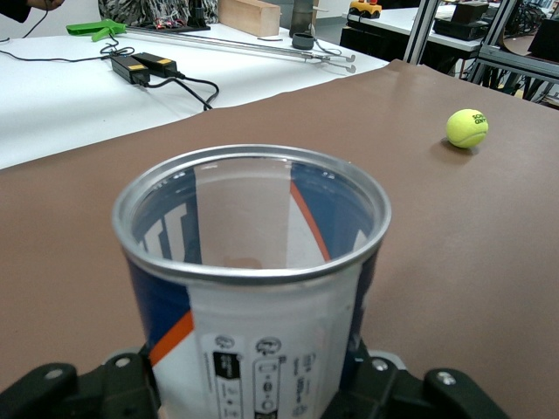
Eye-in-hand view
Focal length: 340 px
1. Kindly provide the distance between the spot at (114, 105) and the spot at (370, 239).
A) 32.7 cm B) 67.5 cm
B) 67.5 cm
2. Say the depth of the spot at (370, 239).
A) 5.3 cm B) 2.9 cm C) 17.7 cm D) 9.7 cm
D) 9.7 cm
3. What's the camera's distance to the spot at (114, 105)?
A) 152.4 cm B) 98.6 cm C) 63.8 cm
C) 63.8 cm
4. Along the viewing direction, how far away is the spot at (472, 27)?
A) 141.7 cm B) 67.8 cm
A) 141.7 cm
